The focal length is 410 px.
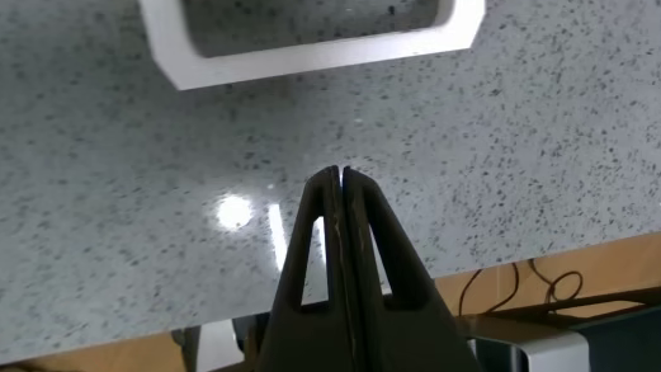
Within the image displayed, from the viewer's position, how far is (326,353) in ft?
0.262

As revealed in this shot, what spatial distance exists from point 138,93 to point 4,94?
0.062 meters

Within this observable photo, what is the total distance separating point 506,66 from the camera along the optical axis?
231mm

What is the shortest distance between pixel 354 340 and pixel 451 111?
17.6cm

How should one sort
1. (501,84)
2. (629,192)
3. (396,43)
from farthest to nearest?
(629,192), (501,84), (396,43)

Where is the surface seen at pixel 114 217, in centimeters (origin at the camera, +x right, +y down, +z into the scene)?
(-11.5, 1.7, 21.0)

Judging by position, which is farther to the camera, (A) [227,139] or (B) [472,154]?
(B) [472,154]

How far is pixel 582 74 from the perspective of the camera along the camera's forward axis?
24.2 centimetres

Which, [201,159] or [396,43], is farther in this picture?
[201,159]

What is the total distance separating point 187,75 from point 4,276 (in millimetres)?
152

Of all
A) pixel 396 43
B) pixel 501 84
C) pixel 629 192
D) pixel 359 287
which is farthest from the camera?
pixel 629 192

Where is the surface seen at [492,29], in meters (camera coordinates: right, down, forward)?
(0.085, -0.082, 0.224)

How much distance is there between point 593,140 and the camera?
0.835 ft

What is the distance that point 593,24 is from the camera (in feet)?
0.772

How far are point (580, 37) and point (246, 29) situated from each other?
0.182 m

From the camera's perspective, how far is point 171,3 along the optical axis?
0.162 meters

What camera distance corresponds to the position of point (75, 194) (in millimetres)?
203

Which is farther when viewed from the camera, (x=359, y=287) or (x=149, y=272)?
(x=149, y=272)

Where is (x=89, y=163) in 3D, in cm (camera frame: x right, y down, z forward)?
(-12.3, -1.2, 20.1)

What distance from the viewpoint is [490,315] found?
365mm

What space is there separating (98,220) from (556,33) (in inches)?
10.49

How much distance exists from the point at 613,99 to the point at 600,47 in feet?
0.105

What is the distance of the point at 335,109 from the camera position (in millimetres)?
219
